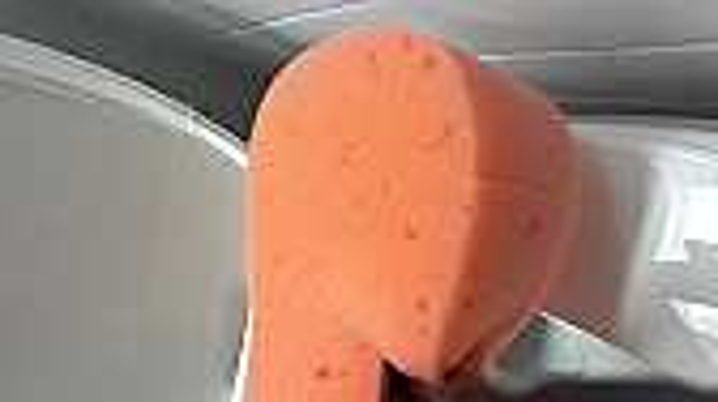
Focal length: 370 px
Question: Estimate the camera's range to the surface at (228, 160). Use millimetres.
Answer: 318 millimetres

